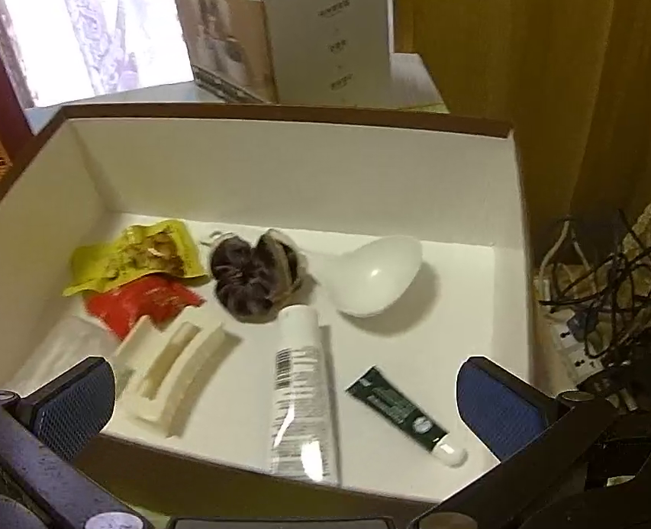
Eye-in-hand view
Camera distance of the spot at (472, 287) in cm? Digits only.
41.0
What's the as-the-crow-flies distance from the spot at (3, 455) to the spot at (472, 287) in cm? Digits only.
37.4
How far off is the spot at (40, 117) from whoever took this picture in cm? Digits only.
62.3
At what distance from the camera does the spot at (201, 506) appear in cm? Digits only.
26.6
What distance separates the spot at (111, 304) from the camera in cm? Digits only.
38.5
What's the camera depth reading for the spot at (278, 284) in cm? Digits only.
38.3
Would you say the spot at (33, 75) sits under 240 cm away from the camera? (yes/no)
yes
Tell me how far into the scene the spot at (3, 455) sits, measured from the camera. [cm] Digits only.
6.8
